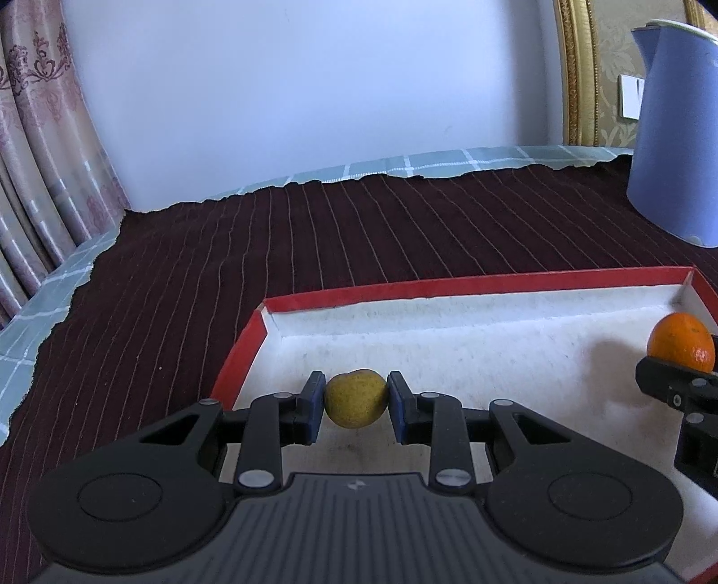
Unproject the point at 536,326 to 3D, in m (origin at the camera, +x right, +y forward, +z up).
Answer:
(0.110, 0.185, -0.017)

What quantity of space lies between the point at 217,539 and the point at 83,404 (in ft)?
0.896

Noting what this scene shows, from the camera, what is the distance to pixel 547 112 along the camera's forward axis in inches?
21.22

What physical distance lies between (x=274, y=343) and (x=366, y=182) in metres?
0.262

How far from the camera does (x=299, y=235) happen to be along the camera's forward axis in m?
0.331

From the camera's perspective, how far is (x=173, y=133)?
699mm

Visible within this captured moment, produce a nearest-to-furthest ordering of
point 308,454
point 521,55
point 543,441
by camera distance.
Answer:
point 543,441 < point 308,454 < point 521,55

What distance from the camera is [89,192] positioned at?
753 mm

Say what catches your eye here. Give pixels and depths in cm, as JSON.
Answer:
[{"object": "small yellow-green fruit", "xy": [356, 398], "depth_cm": 13.1}]

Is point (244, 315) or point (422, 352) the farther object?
point (244, 315)

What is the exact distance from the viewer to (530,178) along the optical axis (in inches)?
13.32

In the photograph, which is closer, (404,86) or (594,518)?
(594,518)

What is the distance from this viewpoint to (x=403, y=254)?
0.273 meters

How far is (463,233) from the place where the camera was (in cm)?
28.1

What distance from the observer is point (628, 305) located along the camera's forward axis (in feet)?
0.563

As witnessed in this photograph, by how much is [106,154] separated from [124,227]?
0.524 metres

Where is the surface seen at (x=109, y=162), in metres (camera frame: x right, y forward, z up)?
(-0.758, 0.758, 0.418)

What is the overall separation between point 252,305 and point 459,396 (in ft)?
0.570
